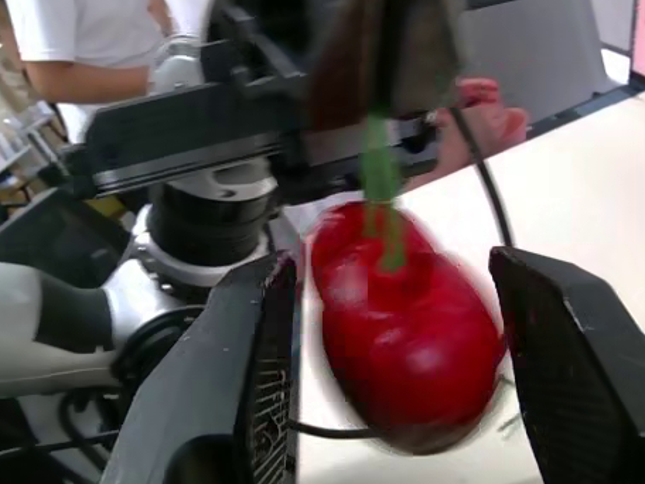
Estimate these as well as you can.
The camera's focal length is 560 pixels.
* **larger camera distance the person at <78, 9> or pixel <166, 374>:** person at <78, 9>
* **the person at <78, 9>–the cherry at <405, 331> distance (cm):** 105
* **lens-to-pixel <345, 323> distance (cm):** 8
* **range to the cherry at <405, 331> (cm):** 8
